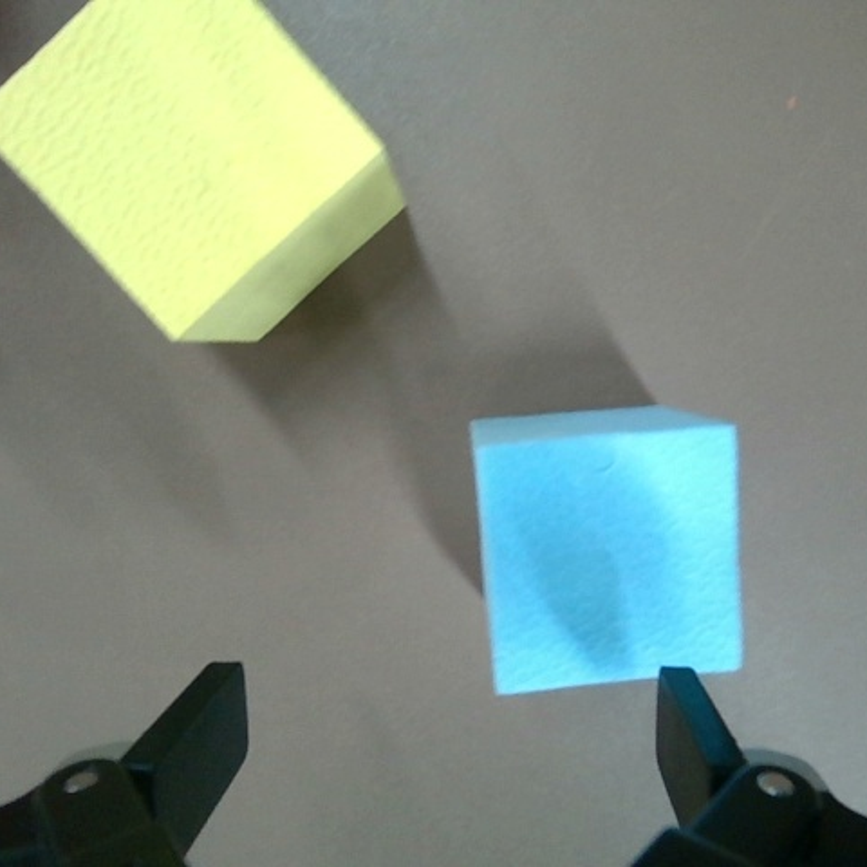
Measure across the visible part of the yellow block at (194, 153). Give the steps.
Real size ≈ 6.0 cm
Edge pixels: (89, 252), (302, 53)
Size in pixels = √((302 - 89)² + (252 - 53)²) = 291 px
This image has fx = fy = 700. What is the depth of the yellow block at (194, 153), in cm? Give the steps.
Distance from the camera = focal length · real size / size in pixels = 700 · 6.0 / 291 = 14.4 cm
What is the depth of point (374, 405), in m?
0.215
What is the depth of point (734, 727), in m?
0.236
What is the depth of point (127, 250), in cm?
14.5
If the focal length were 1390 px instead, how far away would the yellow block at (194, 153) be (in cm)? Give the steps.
Distance from the camera = focal length · real size / size in pixels = 1390 · 6.0 / 291 = 28.7 cm
